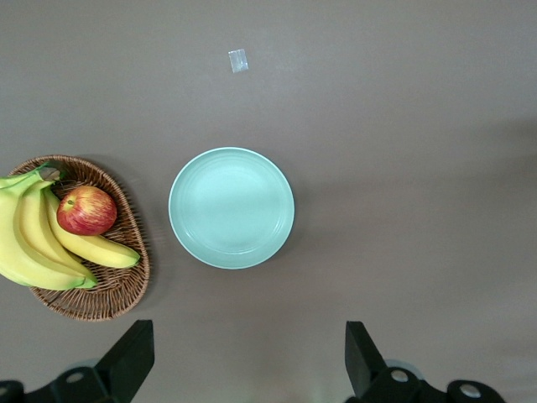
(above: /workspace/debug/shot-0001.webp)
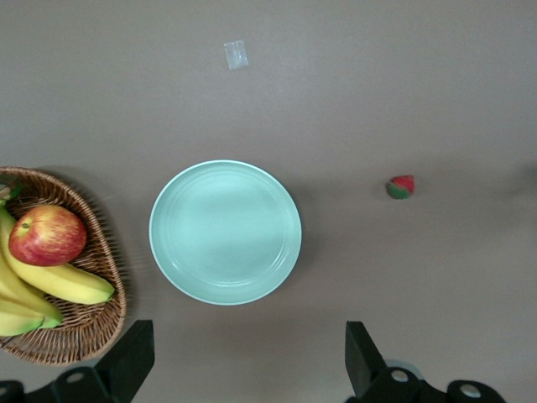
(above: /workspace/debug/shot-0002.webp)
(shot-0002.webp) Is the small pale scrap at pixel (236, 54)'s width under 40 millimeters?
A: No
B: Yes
B
